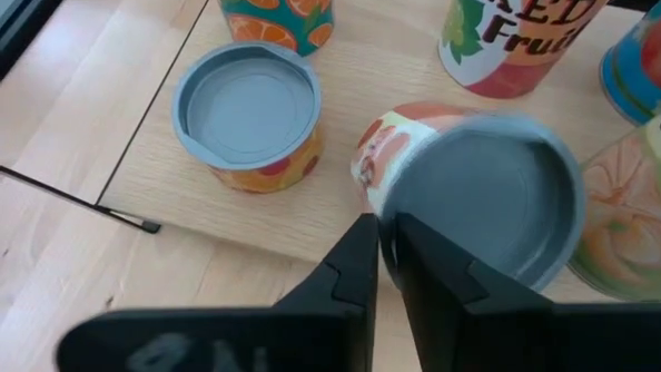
[request] Identify whether the end effector should move up or down in the wrist image to point at the taller green-labelled can at (275, 3).
[reply] up
[request] Which way to the taller green-labelled can at (275, 3) from the tool tip, left or right?
[reply] left
[request] Going 7.3 in along the direction the fingers point: short of the taller green-labelled can at (275, 3) still?
[reply] nope
